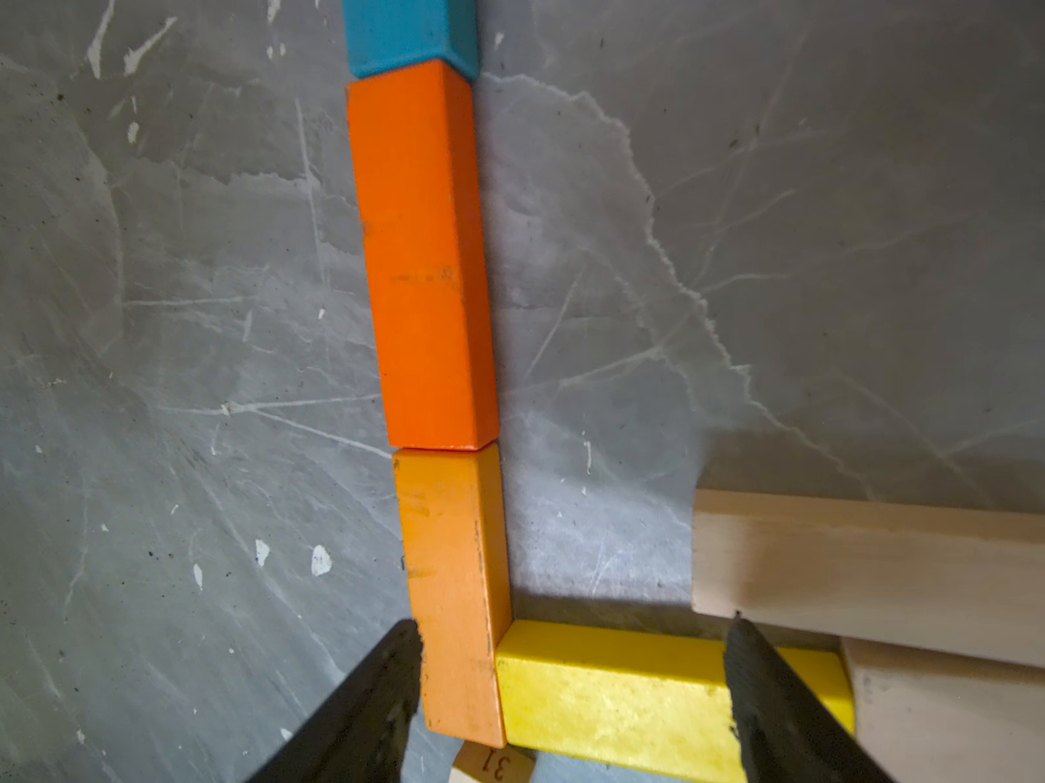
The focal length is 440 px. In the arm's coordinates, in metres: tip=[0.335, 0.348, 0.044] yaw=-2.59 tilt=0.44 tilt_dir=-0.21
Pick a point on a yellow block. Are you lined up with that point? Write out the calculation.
Yellow block: at (612, 697)
Going straight down, the gripper lands at: (605, 560)
Offset right in the image ≈ 0.007 m
Offset up in the image ≈ -0.028 m
Image right, in the arm's axes = (cos(yaw), sin(yaw)) = (cos(-2.59), sin(-2.59)) = (-0.852, -0.524)
Image up, in the arm's axes = (-sin(yaw), cos(yaw)) = (0.524, -0.852)
Move = offset right * image right + offset up * image up = 0.007 * (-0.852, -0.524) + (-0.028) * (0.524, -0.852) = (-0.021, 0.020) m
Target = tip + move = (0.335, 0.348) + (-0.021, 0.020) = (0.314, 0.368) m
Length of the move = sqrt((-0.021)^2 + 0.020^2) = 0.029 m
Lined up (within 0.02 m)? 0.029 >= 0.02, so no
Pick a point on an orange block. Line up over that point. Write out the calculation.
Orange block: at (413, 126)
Going straight down, the gripper lands at: (605, 560)
Offset right in the image ≈ -0.047 m
Offset up in the image ≈ 0.109 m
Image right, in the arm's axes = (cos(yaw), sin(yaw)) = (cos(-2.59), sin(-2.59)) = (-0.852, -0.524)
Image up, in the arm's axes = (-sin(yaw), cos(yaw)) = (0.524, -0.852)
Move = offset right * image right + offset up * image up = -0.047 * (-0.852, -0.524) + 0.109 * (0.524, -0.852) = (0.097, -0.068) m
Target = tip + move = (0.335, 0.348) + (0.097, -0.068) = (0.432, 0.280) m
Length of the move = sqrt(0.097^2 + (-0.068)^2) = 0.118 m
Lined up already (within 0.02 m)? 0.118 >= 0.02, so no
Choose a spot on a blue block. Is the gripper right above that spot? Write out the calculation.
Blue block: at (400, 34)
Going straight down, the gripper lands at: (605, 560)
Offset right in the image ≈ -0.049 m
Offset up in the image ≈ 0.128 m
Image right, in the arm's axes = (cos(yaw), sin(yaw)) = (cos(-2.59), sin(-2.59)) = (-0.852, -0.524)
Image up, in the arm's axes = (-sin(yaw), cos(yaw)) = (0.524, -0.852)
Move = offset right * image right + offset up * image up = -0.049 * (-0.852, -0.524) + 0.128 * (0.524, -0.852) = (0.109, -0.083) m
Target = tip + move = (0.335, 0.348) + (0.109, -0.083) = (0.444, 0.265) m
Length of the move = sqrt(0.109^2 + (-0.083)^2) = 0.137 m
Lined up (within 0.02 m)? 0.137 >= 0.02, so no
